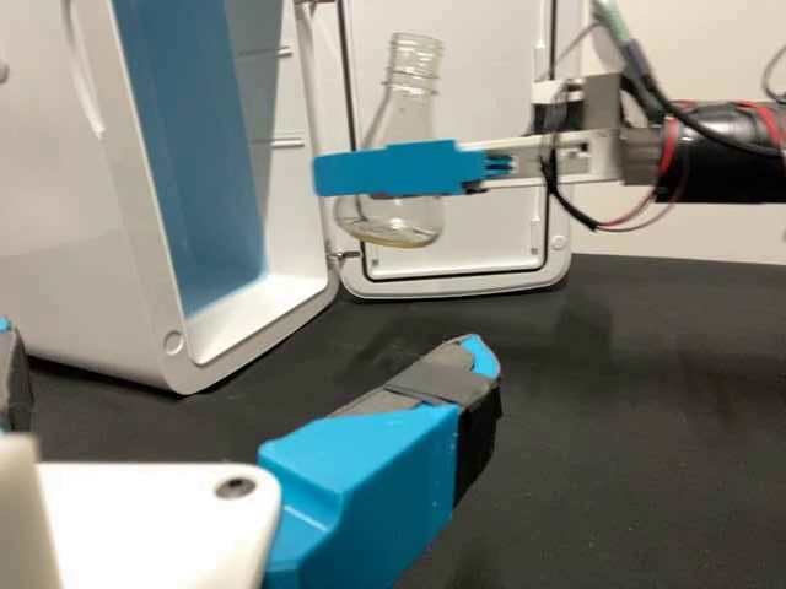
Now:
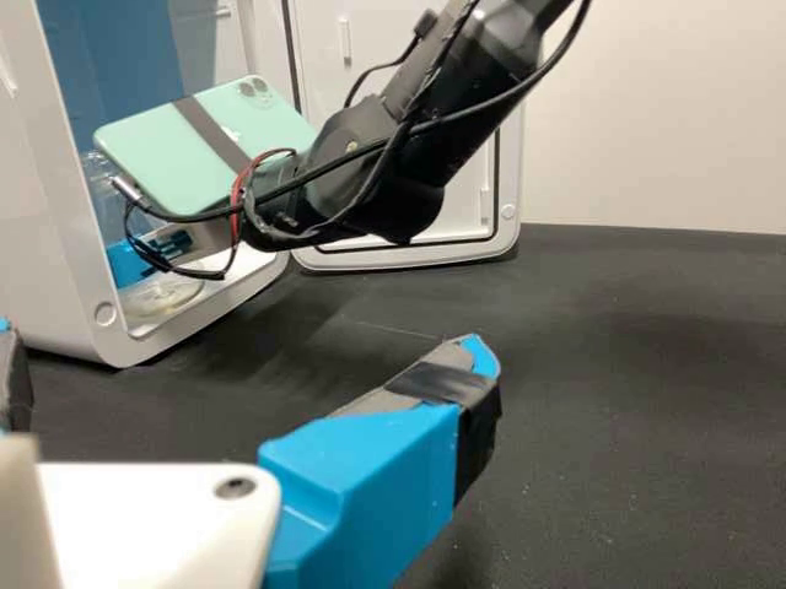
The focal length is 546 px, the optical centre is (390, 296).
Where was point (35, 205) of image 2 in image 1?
[114, 239]
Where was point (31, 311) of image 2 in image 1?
[103, 338]
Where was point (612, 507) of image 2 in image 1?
[687, 554]
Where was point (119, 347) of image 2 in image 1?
[184, 375]
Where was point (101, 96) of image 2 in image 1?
[165, 132]
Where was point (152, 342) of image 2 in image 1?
[213, 370]
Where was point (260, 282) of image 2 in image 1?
[312, 311]
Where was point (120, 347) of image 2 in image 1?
[185, 375]
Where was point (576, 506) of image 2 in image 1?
[649, 552]
